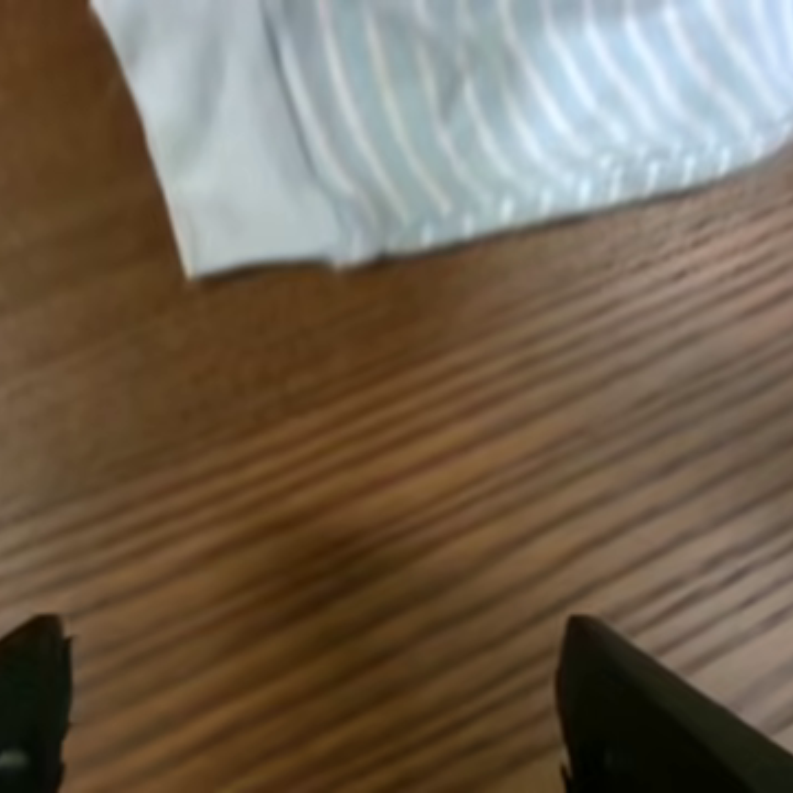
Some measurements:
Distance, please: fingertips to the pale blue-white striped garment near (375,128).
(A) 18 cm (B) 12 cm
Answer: (B) 12 cm
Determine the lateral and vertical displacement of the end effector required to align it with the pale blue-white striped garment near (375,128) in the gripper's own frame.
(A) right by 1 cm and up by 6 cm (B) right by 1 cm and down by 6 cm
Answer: (A) right by 1 cm and up by 6 cm
